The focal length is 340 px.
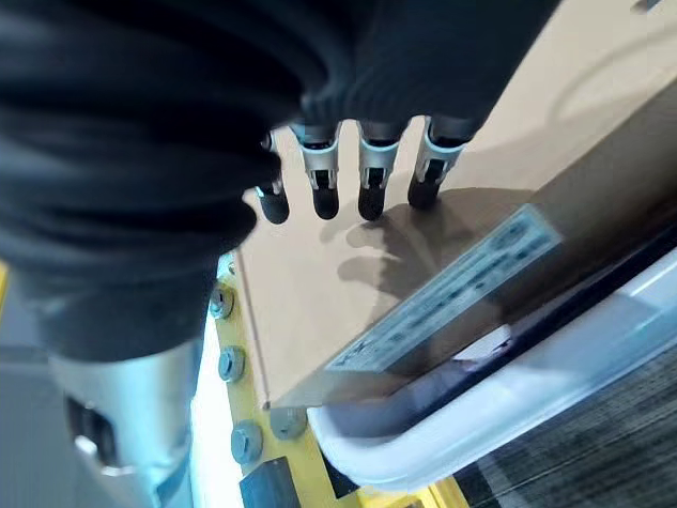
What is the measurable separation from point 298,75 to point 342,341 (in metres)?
0.102

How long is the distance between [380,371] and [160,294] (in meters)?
0.121

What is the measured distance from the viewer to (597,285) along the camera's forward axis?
0.164 metres

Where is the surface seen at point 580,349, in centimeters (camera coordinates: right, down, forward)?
(8.7, 3.5, 12.4)

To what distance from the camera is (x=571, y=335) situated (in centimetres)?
12.7

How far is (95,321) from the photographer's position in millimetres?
76

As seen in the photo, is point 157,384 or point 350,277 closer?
point 157,384

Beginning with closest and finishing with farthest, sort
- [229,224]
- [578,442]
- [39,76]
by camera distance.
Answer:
1. [39,76]
2. [229,224]
3. [578,442]

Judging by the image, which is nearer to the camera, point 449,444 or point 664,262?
point 664,262

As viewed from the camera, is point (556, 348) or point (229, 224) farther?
point (556, 348)

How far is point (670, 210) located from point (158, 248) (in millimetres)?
193

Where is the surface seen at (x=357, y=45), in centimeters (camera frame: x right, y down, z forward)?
(0.4, -4.0, 6.7)

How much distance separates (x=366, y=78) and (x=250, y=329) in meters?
0.142

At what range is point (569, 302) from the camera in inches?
6.58

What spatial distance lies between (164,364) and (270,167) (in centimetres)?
6.2

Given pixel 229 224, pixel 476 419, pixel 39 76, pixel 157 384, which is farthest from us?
pixel 476 419

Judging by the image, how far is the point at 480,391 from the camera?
13.9 cm

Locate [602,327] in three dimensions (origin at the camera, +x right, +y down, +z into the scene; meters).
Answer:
(0.093, 0.026, 0.121)

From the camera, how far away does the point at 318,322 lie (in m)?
0.148

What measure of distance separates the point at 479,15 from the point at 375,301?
3.67 inches

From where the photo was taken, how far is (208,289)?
8.9 cm

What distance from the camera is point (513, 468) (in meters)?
0.555

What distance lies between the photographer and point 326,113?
0.270 ft
